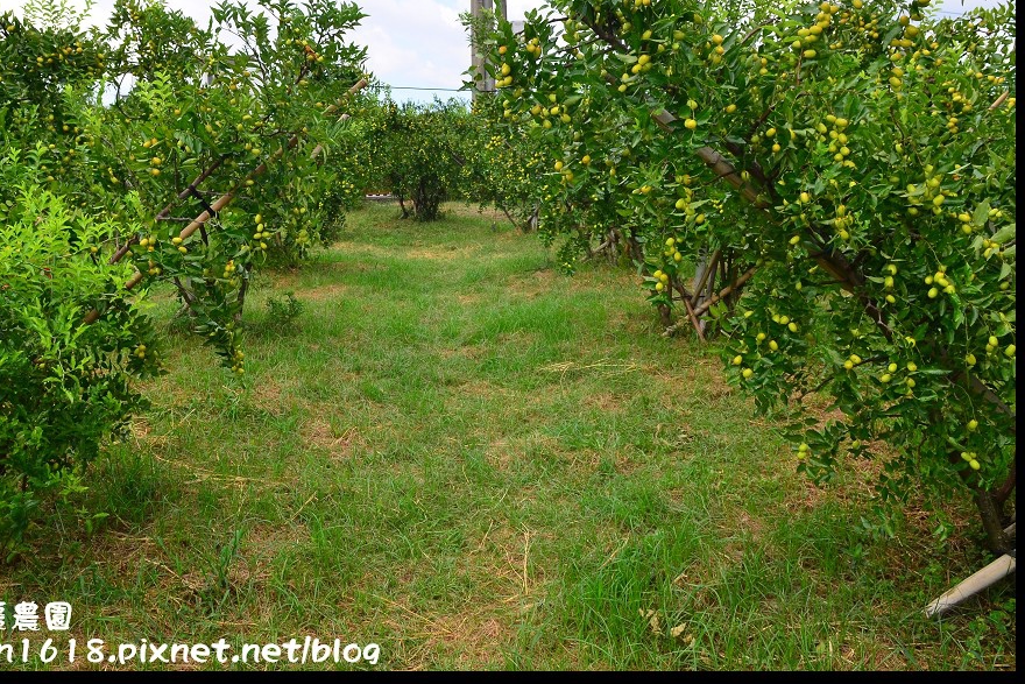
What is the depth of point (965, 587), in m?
2.215
